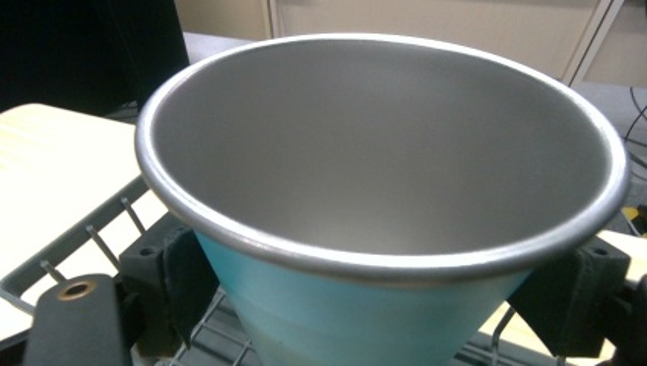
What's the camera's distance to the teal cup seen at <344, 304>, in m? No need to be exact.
0.05 m
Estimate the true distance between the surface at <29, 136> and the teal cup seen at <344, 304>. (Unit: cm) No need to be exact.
49 cm
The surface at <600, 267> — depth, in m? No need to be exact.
0.06 m
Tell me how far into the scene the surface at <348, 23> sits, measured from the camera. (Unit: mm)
1310 mm
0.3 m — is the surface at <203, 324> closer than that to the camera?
yes
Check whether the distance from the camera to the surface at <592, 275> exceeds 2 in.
yes
